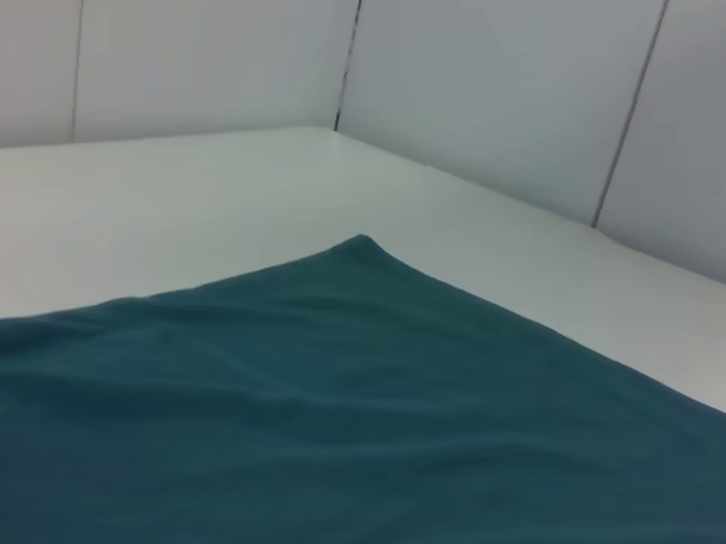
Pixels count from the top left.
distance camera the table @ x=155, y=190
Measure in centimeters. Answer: Around 78.9 cm
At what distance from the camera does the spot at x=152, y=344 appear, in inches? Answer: Around 20.0 in
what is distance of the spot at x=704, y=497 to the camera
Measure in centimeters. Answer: Around 47.7 cm
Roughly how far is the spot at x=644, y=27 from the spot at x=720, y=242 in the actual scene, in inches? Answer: Around 8.8 in
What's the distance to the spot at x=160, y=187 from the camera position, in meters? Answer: Around 0.800 m
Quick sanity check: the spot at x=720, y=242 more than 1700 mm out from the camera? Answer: No
